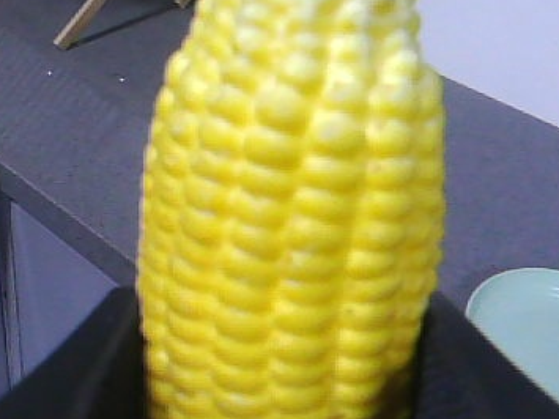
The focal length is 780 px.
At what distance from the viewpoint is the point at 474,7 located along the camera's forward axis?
3.550ft

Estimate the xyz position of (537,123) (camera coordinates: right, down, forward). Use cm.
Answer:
(35.9, -12.0, 108.2)

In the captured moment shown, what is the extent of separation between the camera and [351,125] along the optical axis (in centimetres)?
8.8

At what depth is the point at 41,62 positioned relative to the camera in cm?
104.1

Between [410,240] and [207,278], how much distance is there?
0.025m

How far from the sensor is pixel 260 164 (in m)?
0.089

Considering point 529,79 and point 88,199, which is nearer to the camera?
point 88,199

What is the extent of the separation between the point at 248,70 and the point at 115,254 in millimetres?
719

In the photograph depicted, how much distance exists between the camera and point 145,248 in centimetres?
10.6

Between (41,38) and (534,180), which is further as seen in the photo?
(41,38)

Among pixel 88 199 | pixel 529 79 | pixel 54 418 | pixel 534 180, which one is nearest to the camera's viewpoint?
pixel 54 418

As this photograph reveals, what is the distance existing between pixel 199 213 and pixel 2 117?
90.7 cm

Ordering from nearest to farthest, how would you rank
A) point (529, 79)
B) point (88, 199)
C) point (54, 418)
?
1. point (54, 418)
2. point (88, 199)
3. point (529, 79)

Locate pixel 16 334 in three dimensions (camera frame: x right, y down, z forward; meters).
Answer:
(-0.341, 0.162, 1.038)

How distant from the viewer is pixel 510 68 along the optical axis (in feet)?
3.572

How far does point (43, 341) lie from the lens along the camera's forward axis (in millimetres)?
984

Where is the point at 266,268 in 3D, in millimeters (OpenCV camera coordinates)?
(-1, 7, 92)

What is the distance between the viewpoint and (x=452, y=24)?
3.662 ft

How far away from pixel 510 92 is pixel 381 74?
107.5 cm

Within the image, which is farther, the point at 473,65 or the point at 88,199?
the point at 473,65

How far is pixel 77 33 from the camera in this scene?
1070 mm

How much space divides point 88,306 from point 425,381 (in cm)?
80.5
